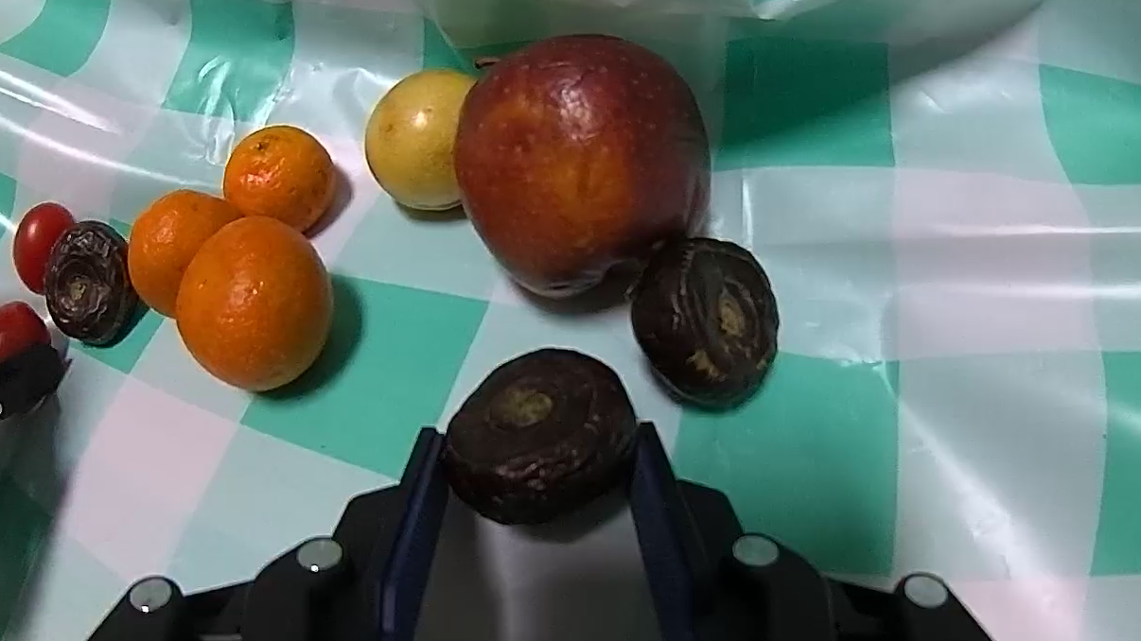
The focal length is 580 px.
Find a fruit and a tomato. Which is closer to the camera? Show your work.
Fruit: pixel (581, 158), depth: about 11.6 cm
Tomato: pixel (45, 218), depth: about 15.5 cm
Comparison: 11.6 < 15.5
Closer: fruit
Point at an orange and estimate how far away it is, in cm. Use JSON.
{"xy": [176, 222], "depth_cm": 14.6}
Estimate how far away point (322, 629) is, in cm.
6.3
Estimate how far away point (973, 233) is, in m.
0.118
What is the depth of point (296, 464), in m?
0.135
